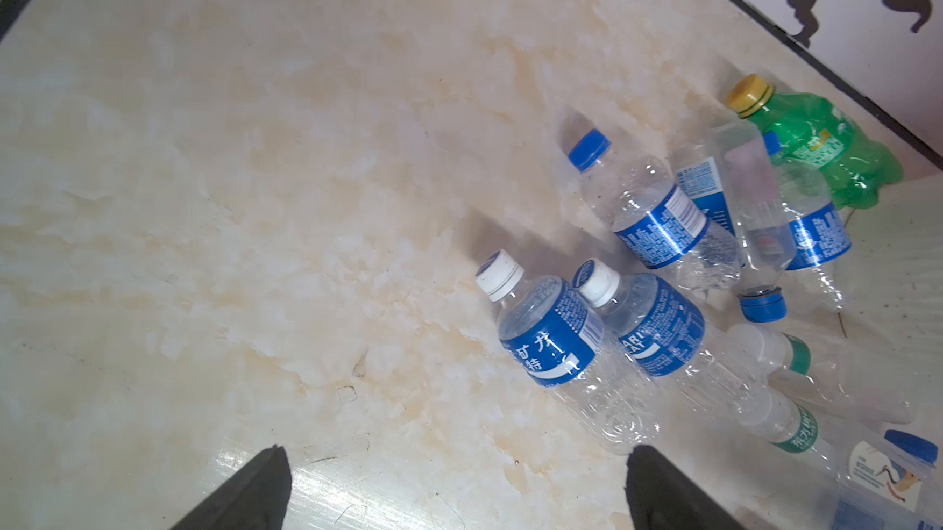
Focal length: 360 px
Suppose the robot picks up the white cap at (500, 272), then the green plastic bottle at (823, 140). Which way does its hand move between the picks, left or right?
Answer:
right
Reading the photo row by row from the top, which of the green plastic bottle at (823, 140) or the white cap at (500, 272) would you reach first?
Answer:
the green plastic bottle
Measuring each object's horizontal distance from the right edge of the image, which is farther, the green plastic bottle at (823, 140) or the white cap at (500, 272)?
Answer:
the white cap
